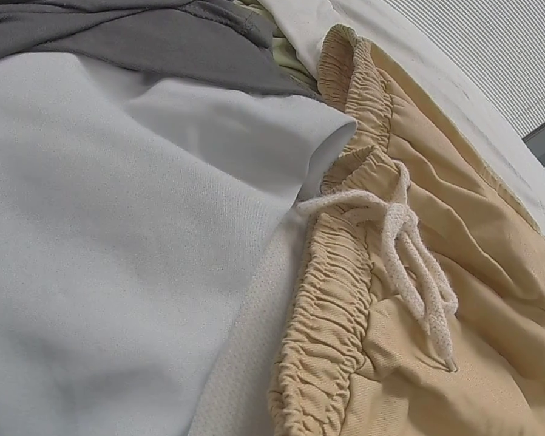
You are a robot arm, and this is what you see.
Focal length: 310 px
Query: Please give distance of the spot at pixel column 478, row 376 from the spot at pixel column 465, row 334. (Unit: cm) Answer in JSON.
Result: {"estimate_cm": 2.8}
Query: Find the distance between the spot at pixel column 207, row 43 and the spot at pixel column 66, row 198. (Unit: cm) Answer in JSON.
Result: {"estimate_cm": 10.2}
Query: If I'm looking through this camera, how far away is the spot at pixel column 465, row 334 (cm)? Answer in JSON.
Result: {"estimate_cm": 14.8}
Query: How far does the spot at pixel column 439, row 231 lie from the point of view of this shot (cm)? Answer in JSON.
Result: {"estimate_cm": 15.9}
Query: From the camera's viewpoint, is the spot at pixel column 66, row 198 closer in than the spot at pixel column 247, row 303? Answer in JSON.
Result: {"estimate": true}
